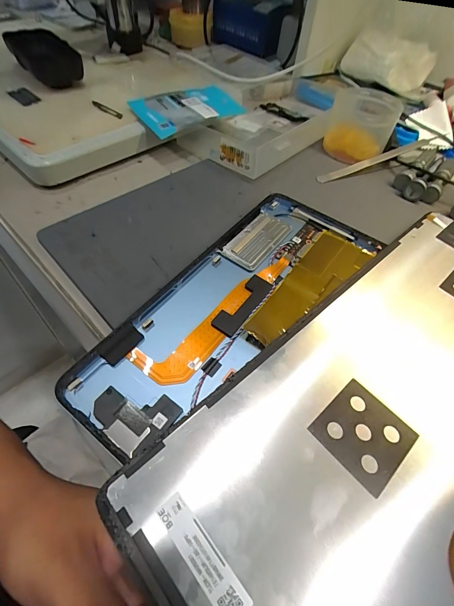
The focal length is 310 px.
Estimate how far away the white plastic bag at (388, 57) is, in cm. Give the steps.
Edges: (349, 47), (429, 75)
Actual size ≈ 10.8 cm
Size in pixels = √((429 - 349)² + (75 - 47)²) = 85 px
Depth = focal length · actual size / size in pixels = 310 · 10.8 / 85 = 39.4 cm
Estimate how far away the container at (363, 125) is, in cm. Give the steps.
Edges: (373, 88), (348, 163)
Actual size ≈ 8.1 cm
Size in pixels = √((373 - 348)² + (163 - 88)²) = 79 px
Depth = focal length · actual size / size in pixels = 310 · 8.1 / 79 = 31.8 cm
